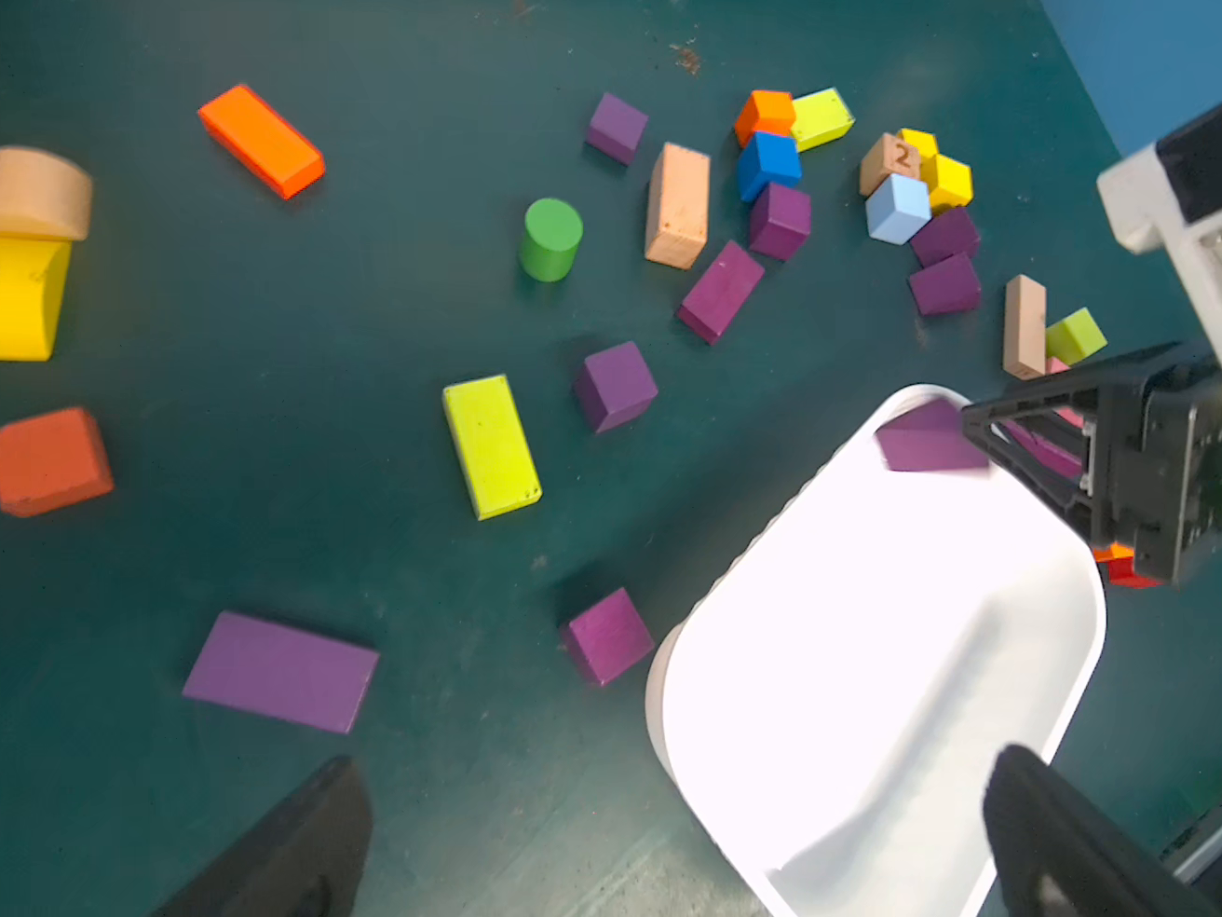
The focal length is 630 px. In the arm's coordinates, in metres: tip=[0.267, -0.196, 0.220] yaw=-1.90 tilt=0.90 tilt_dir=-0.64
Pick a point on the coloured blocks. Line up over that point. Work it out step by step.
Coloured blocks: pixel (768, 164)
Spot straight below the gripper: (504, 704)
Offset right in the picture: about 0.128 m
Offset up in the picture: about 0.285 m
Picture right, in the arm's axes = (cos(yaw), sin(yaw)) = (cos(-1.90), sin(-1.90)) = (-0.323, -0.946)
Picture up, in the arm's axes = (-sin(yaw), cos(yaw)) = (0.946, -0.323)
Move = offset right * picture right + offset up * picture up = 0.128 * (-0.323, -0.946) + 0.285 * (0.946, -0.323) = (0.228, -0.213) m
New position = tip + move = (0.267, -0.196) + (0.228, -0.213) = (0.495, -0.409) m
Length of the move = sqrt(0.228^2 + (-0.213)^2) = 0.312 m
Lined up before the move (within 0.02 m)? 0.312 >= 0.02, so no
